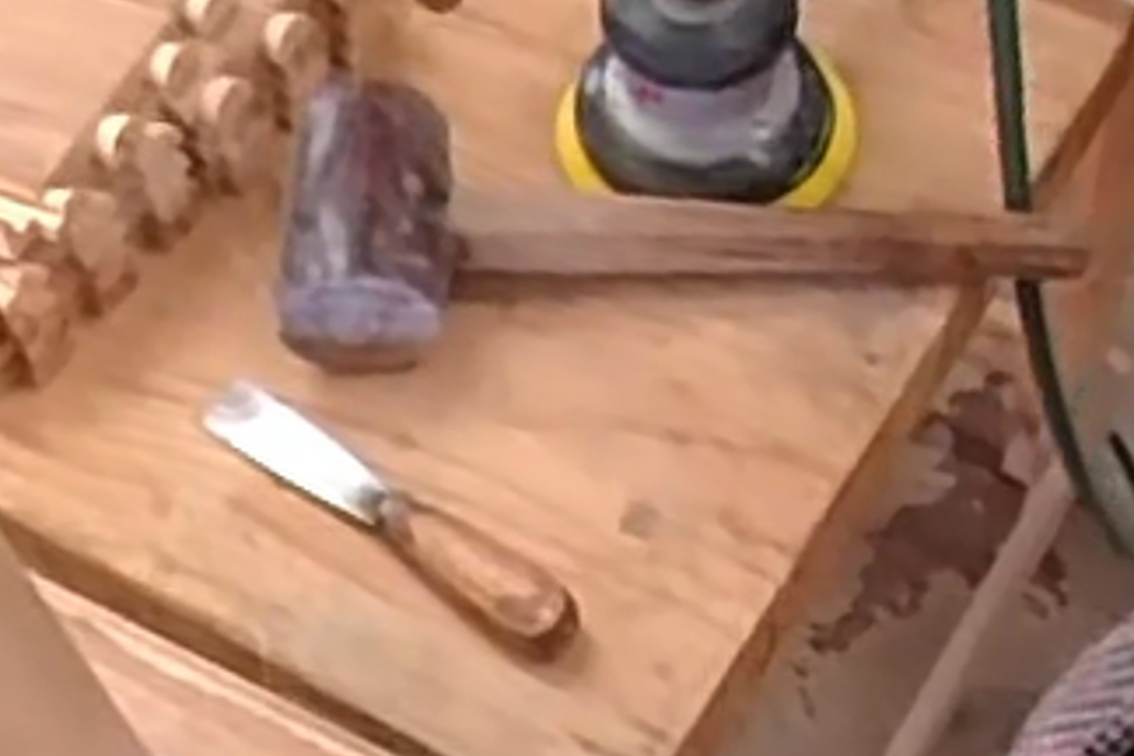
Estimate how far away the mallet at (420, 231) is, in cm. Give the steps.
Edge pixels: (282, 241), (1083, 246)
True size ≈ 30.1 cm
Size in the image = √((1083 − 282)² + (246 − 241)²) = 801 px
Focal length ≈ 2030 px
Distance = focal length × true size / size in the image = 2030 × 30.1 / 801 = 76.3 cm
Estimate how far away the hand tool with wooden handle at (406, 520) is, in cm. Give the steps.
Edge pixels: (215, 398), (567, 634)
True size ≈ 15.2 cm
Size in the image = √((567 − 215)² + (634 − 398)²) = 424 px
Distance = focal length × true size / size in the image = 2030 × 15.2 / 424 = 72.8 cm
